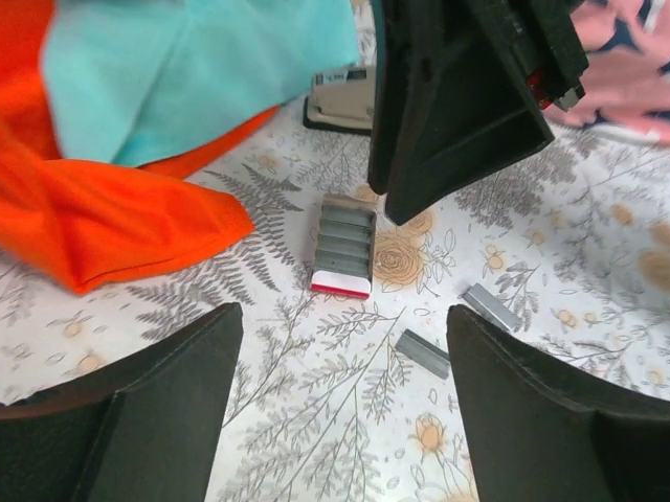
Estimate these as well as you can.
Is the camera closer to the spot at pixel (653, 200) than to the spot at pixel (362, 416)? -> No
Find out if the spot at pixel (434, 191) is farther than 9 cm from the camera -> Yes
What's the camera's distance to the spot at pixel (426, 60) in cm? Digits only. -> 16
